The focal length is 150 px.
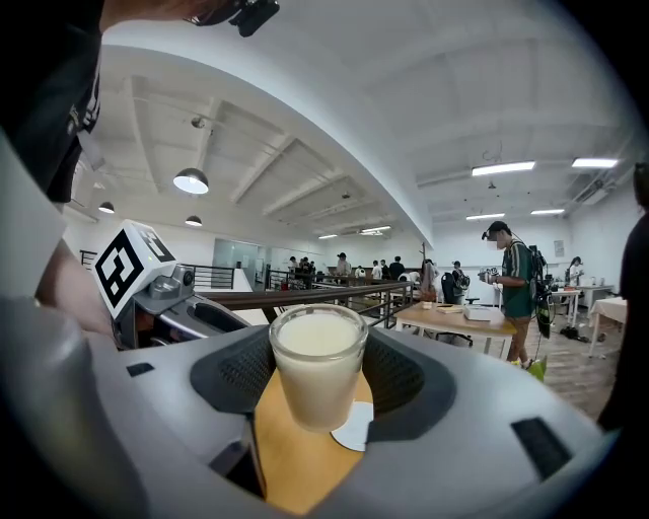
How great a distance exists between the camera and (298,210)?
17.131ft

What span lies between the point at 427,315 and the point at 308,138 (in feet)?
5.915

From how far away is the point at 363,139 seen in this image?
1443mm

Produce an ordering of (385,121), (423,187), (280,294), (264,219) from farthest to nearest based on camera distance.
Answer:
(264,219) > (423,187) > (385,121) > (280,294)

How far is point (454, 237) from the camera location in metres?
4.158

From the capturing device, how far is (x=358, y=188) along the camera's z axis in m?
3.644

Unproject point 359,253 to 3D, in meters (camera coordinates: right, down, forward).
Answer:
(1.327, -0.118, 5.762)

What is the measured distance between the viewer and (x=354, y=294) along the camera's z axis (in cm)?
115.3

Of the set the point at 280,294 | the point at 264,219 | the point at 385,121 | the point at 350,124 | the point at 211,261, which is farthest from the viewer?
the point at 264,219

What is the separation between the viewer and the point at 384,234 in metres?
5.557

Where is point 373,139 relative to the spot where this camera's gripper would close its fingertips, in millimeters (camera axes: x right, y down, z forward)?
(637, -1570, 1534)

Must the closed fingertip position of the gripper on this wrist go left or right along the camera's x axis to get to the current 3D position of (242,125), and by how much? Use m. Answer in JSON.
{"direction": "left", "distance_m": 1.435}

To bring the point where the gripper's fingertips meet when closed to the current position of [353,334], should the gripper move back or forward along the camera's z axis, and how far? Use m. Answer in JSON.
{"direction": "back", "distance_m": 0.024}

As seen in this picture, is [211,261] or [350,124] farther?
[211,261]

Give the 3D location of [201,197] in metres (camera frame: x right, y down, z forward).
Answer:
(-4.305, -2.092, 4.301)

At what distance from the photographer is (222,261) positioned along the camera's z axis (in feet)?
16.540

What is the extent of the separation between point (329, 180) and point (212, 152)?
2807 millimetres

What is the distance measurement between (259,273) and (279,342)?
6.435 m

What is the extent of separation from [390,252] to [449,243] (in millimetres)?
2068

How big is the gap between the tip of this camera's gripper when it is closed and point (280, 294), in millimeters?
665

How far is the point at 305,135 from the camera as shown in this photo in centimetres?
107.3

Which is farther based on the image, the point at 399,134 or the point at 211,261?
the point at 211,261

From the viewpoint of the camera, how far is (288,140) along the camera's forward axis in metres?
2.369

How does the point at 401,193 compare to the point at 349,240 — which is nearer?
the point at 401,193

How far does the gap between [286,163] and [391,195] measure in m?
2.511

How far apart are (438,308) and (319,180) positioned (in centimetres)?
358.1

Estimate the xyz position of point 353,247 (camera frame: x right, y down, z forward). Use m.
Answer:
(1.118, -0.359, 5.904)
